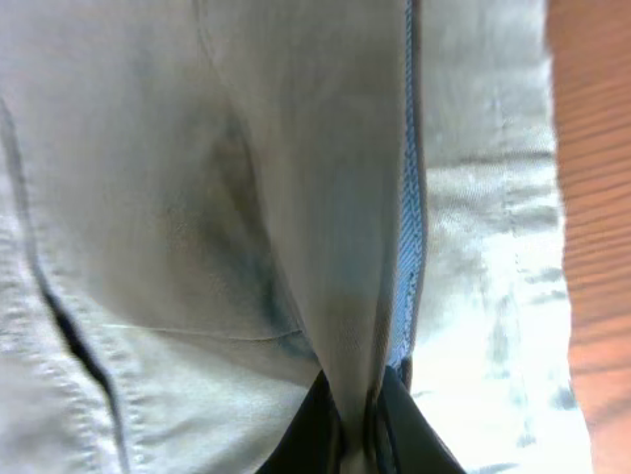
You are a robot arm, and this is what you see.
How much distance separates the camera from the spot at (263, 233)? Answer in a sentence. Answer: From the lens, the spot at (263, 233) is about 0.153 metres away.
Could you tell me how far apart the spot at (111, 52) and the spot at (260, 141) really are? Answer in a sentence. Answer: Between the spot at (111, 52) and the spot at (260, 141), the distance is 0.061 metres.
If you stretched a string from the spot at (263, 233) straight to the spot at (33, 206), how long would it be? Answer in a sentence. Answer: From the spot at (263, 233) to the spot at (33, 206) it is 0.087 metres.
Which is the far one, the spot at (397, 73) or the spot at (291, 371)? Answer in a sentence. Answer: Between the spot at (397, 73) and the spot at (291, 371), the more distant from the lens is the spot at (291, 371).
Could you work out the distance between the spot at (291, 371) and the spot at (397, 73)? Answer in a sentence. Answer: A string stretched from the spot at (291, 371) to the spot at (397, 73) would measure 0.113 metres.
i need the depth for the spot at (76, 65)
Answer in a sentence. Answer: In camera coordinates, the spot at (76, 65) has a depth of 0.156 metres.
